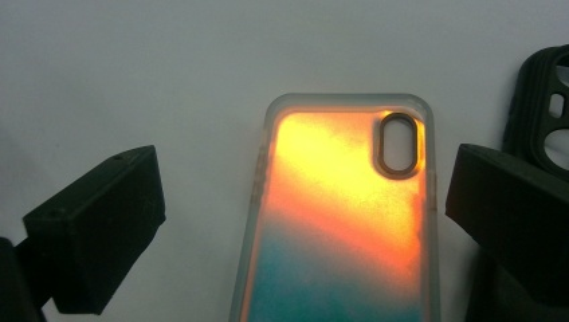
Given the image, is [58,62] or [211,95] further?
[58,62]

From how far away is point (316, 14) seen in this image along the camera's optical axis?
0.558 ft

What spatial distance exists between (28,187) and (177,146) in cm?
8.8

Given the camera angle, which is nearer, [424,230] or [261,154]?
[424,230]

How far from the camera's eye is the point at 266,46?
167mm

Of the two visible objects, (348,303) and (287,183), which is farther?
(287,183)

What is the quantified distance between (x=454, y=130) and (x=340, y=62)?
6.5 cm

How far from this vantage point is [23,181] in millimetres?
161

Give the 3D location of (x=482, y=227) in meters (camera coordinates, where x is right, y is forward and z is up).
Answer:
(0.052, 0.076, -0.018)

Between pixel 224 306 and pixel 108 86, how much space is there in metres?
0.146

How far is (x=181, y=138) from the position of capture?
153 millimetres

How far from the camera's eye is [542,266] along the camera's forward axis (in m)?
0.063

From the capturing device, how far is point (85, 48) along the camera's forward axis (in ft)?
0.636

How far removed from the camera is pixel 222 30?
17.8cm

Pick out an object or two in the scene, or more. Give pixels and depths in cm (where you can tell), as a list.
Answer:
- black phone case [546,112]: 11.3 cm
- clear-edged phone case [340,222]

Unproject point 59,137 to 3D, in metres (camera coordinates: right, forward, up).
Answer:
(-0.130, 0.168, 0.014)

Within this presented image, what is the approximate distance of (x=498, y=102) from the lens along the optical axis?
130mm

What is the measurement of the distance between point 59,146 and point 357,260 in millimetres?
172
